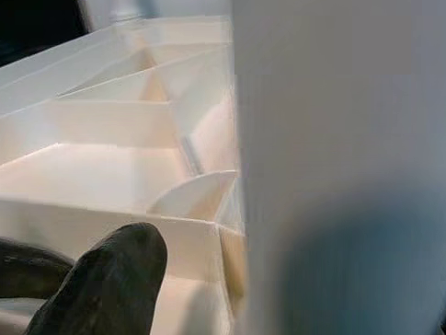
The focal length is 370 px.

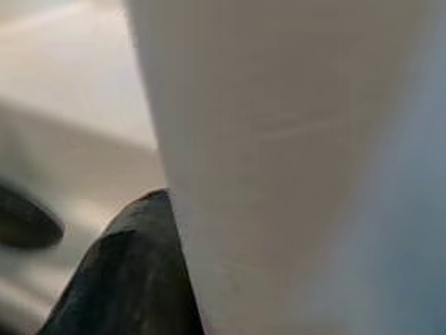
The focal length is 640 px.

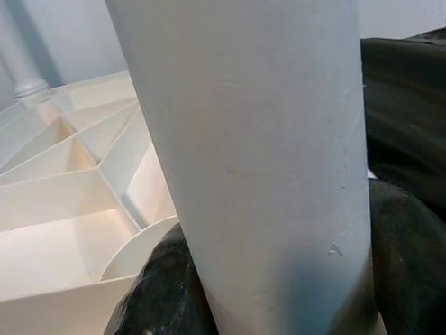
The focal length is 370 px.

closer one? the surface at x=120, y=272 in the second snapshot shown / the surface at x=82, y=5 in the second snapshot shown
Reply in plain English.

The nearer one is the surface at x=120, y=272 in the second snapshot shown.

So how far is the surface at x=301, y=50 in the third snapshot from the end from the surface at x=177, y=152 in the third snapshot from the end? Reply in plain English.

Looks like 8.9 in.

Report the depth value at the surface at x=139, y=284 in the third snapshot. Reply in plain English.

About 2.6 in.

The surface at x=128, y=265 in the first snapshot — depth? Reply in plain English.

About 3.0 in.

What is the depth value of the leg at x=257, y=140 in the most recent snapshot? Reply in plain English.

Roughly 2.1 in from the viewpoint.

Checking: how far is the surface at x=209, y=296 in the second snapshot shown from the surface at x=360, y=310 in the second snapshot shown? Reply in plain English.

I get 0.6 in.

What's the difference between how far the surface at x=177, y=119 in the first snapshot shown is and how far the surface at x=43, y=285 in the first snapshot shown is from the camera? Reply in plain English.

Close to 6.2 in.

